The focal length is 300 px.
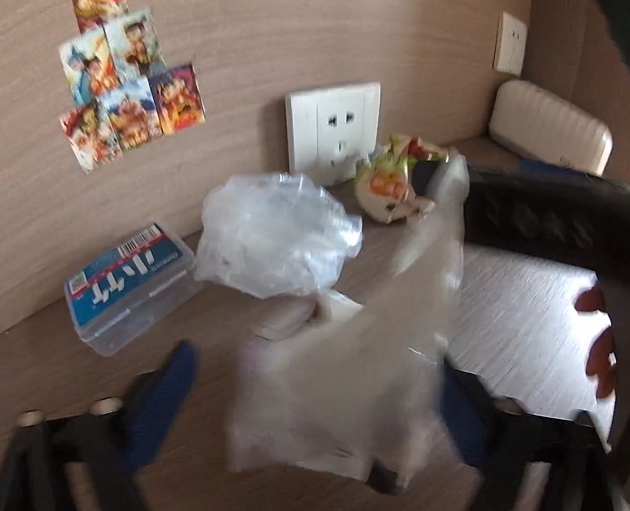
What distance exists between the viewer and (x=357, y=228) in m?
0.146

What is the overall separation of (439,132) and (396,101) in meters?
0.089

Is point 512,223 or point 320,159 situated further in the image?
point 320,159

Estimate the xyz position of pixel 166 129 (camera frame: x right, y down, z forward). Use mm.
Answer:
(-89, -77, 157)

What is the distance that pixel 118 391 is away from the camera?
0.128 metres

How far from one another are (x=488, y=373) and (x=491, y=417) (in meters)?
0.087

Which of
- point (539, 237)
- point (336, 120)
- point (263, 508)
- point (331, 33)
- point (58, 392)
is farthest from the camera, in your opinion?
point (336, 120)

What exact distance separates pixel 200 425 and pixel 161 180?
148 mm

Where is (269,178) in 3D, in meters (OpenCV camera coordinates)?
(-0.019, -0.033, 0.128)

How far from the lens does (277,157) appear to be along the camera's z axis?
21.7 centimetres

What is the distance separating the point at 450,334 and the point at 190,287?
152mm

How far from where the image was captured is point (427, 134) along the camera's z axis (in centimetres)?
29.3

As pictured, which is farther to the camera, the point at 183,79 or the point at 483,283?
the point at 483,283

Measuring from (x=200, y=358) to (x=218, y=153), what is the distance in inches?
5.12

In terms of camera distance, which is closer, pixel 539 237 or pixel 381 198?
pixel 539 237

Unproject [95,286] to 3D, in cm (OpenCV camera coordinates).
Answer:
(-12.6, 1.7, 14.1)

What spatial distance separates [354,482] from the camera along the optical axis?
10.3 centimetres

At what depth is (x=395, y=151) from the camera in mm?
195

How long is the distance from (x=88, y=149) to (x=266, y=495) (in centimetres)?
20.1

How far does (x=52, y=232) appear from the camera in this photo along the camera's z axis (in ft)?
0.467

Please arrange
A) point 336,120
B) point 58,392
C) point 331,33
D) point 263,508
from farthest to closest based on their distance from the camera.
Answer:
1. point 336,120
2. point 331,33
3. point 58,392
4. point 263,508

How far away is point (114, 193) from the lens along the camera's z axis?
15.9 centimetres

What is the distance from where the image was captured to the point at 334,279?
16.0 centimetres
